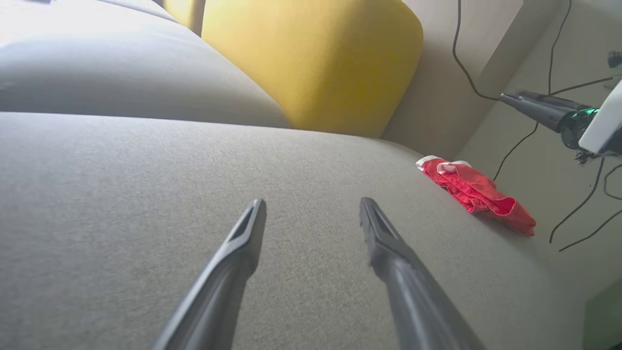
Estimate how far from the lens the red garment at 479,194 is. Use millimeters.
378
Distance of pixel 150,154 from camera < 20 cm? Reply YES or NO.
NO
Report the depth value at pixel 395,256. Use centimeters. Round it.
7
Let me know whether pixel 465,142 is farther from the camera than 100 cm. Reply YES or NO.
NO
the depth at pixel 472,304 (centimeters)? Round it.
22
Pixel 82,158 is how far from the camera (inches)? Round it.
8
